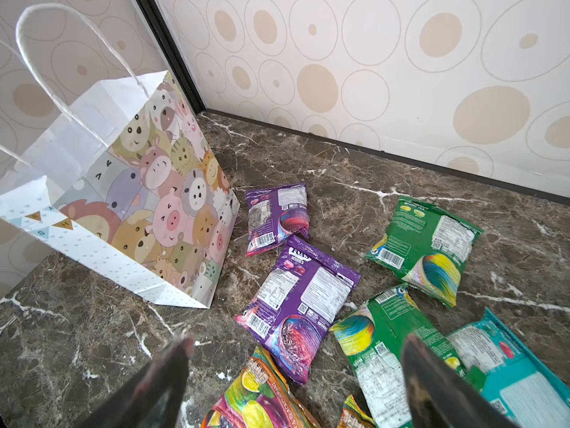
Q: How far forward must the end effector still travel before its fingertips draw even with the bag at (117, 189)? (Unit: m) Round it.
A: 0.17 meters
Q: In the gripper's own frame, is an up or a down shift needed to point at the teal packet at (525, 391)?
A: down
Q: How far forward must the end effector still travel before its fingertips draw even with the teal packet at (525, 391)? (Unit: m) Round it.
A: 0.09 meters
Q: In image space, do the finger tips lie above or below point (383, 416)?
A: above
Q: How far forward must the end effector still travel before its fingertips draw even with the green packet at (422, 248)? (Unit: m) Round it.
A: 0.25 meters
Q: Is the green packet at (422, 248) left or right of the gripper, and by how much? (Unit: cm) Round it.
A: 20 centimeters right
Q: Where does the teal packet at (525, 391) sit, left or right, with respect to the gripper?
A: right
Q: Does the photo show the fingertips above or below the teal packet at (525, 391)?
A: above
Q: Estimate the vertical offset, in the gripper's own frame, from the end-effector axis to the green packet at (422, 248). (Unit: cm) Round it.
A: 13 centimeters down
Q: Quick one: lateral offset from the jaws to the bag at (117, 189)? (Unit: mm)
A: 178 millimeters left
